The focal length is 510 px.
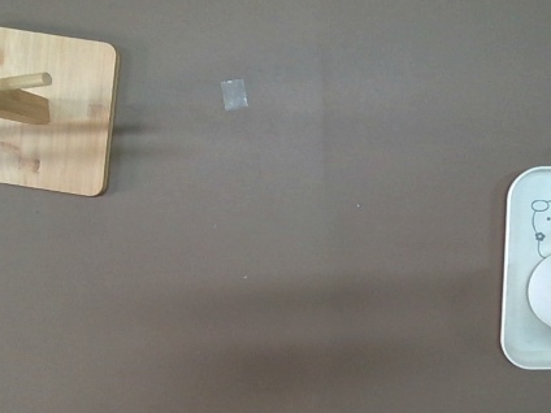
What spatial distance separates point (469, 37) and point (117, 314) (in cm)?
47.7

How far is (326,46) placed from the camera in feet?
1.748

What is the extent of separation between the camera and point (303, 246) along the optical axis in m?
0.542

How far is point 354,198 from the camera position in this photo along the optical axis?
537 mm

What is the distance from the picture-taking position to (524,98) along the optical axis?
1.722 feet

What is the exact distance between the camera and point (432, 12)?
526 mm

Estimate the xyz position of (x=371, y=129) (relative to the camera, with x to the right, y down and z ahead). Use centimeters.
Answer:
(10.0, -8.0, 53.4)

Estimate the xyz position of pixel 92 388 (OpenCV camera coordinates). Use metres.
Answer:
(-0.209, 0.208, 0.560)

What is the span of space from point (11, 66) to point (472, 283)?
0.541 m

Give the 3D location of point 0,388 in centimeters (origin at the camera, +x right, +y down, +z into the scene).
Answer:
(-31.7, 21.1, 56.6)

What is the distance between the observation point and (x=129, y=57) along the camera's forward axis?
543mm

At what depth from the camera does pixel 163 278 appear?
55.1 cm

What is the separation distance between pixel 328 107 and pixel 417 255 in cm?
18.4

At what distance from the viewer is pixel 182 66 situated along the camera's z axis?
541 millimetres

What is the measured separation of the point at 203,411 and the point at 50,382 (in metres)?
0.179

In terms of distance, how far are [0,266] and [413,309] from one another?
0.460 meters

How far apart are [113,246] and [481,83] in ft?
1.397

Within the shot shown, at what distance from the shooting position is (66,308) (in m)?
0.558
